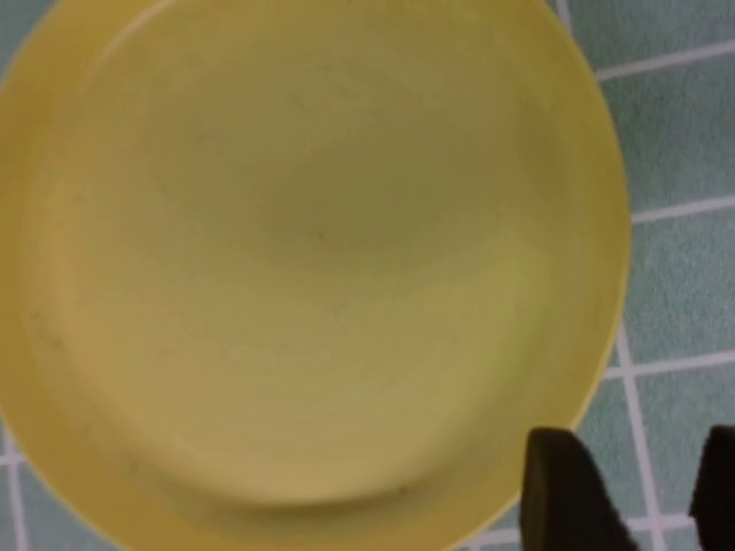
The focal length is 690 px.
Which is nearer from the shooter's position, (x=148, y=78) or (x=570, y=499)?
(x=570, y=499)

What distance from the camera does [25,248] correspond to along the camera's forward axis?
0.225 metres

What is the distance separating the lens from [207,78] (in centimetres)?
21.2

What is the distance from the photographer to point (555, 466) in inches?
3.80

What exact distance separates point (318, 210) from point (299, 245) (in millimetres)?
12

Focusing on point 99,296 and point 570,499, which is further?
point 99,296

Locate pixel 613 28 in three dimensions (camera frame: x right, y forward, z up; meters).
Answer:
(0.068, 0.187, 0.068)

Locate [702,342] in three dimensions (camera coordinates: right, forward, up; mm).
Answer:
(91, 184, -16)

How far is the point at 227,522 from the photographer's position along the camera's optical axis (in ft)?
0.704

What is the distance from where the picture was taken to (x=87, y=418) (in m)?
0.223

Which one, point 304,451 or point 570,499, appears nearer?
point 570,499

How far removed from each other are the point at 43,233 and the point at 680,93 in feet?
0.634

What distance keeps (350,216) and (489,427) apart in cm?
7.3

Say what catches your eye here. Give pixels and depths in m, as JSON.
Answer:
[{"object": "yellow plate", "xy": [311, 264], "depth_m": 0.208}]

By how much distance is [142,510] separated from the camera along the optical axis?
0.713ft

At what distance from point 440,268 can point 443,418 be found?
0.044 metres

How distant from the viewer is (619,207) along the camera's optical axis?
0.610 feet

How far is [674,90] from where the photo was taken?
0.184 m
